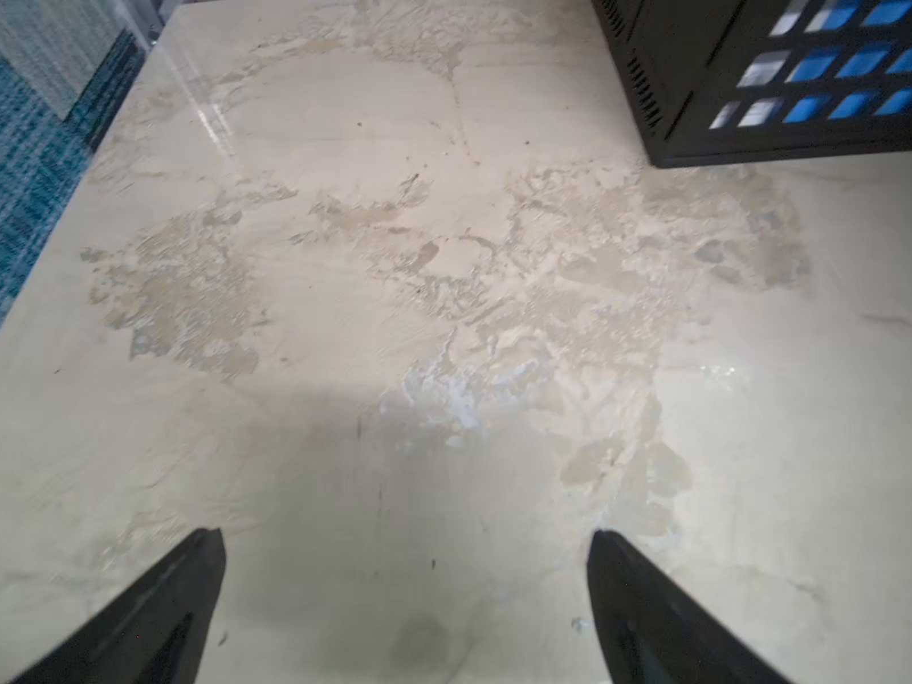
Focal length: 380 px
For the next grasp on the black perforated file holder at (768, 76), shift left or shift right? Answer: Right, I think.
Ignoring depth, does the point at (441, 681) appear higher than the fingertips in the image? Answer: No.
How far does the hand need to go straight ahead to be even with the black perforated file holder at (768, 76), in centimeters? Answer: I'd say 14.1 centimeters.
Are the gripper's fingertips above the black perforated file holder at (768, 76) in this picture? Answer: No.
